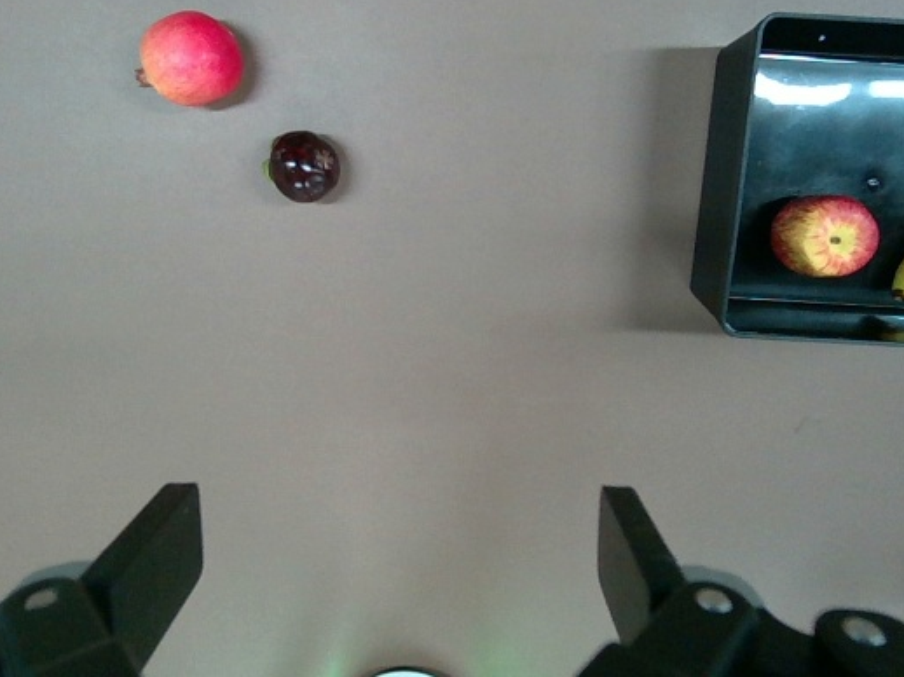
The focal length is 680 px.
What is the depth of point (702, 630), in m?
0.098
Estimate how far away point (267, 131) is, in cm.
60.4
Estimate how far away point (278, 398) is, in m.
0.648
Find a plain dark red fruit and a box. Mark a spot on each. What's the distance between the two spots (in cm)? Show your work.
Plain dark red fruit: pixel (302, 157), depth ≈ 56.0 cm
Box: pixel (822, 110), depth ≈ 58.8 cm
Offset across the image ≈ 45.1 cm
Depth offset = 58.8 - 56.0 = 2.8 cm
Distance = √(offset across the image² + depth offset²) = √(45.1² + 2.8²) = 45.2 cm
